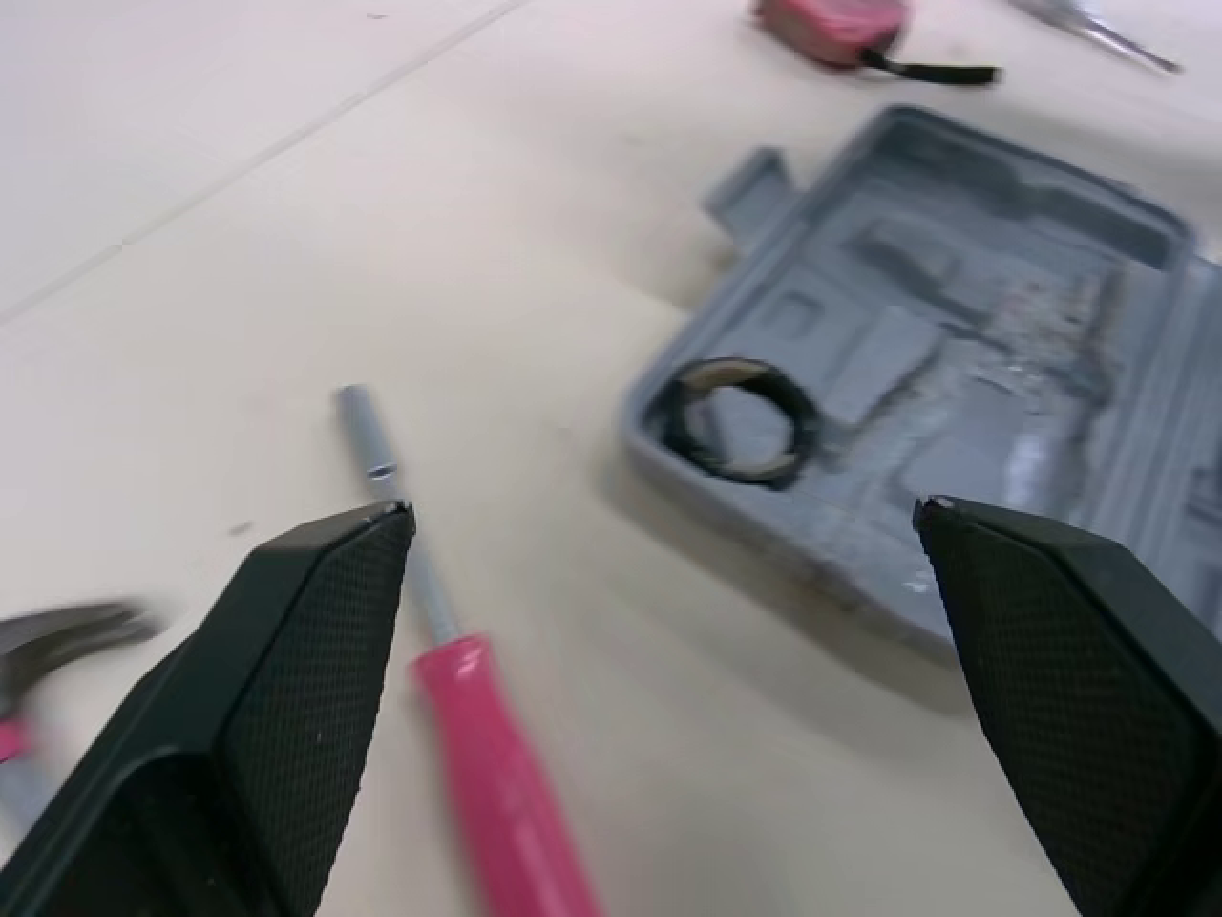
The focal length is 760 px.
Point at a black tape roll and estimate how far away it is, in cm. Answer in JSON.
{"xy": [701, 377], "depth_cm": 21.6}
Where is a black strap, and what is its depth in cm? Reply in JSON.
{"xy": [944, 75], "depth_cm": 34.5}
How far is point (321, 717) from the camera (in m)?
0.073
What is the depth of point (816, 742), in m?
0.175
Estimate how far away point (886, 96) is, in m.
0.339
